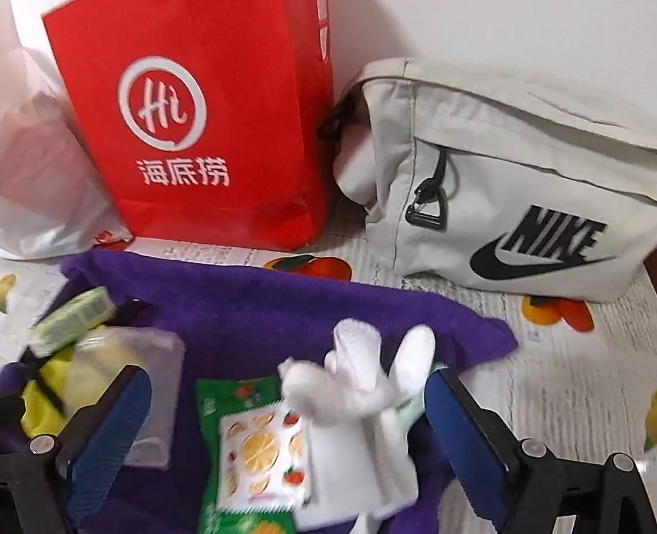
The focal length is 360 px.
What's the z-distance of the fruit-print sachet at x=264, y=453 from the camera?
About 17.9 cm.
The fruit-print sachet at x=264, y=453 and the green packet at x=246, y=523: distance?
About 4.4 cm.
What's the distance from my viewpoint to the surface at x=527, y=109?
About 21.4 cm.
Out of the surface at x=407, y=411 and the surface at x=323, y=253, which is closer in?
The surface at x=407, y=411.
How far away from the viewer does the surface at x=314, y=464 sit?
About 16.4 cm.
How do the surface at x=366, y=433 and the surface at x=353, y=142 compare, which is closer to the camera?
The surface at x=366, y=433.
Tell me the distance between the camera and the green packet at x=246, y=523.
About 15.9 cm.
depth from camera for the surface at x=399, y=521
About 16.1 cm.
